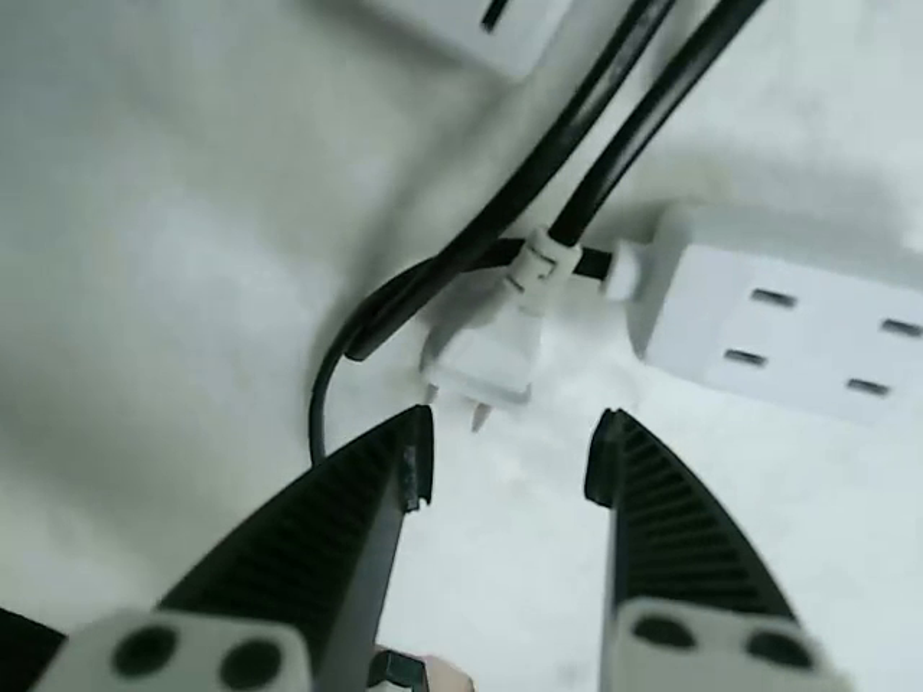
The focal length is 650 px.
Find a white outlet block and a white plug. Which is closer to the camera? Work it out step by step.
White outlet block: at (786, 310), depth ~ 10.9 cm
White plug: at (482, 349), depth ~ 13.6 cm
Depths: 10.9 < 13.6
Closer: white outlet block
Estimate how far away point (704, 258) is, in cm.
10.7
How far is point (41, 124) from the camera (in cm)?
12.3
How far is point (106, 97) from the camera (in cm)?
11.9
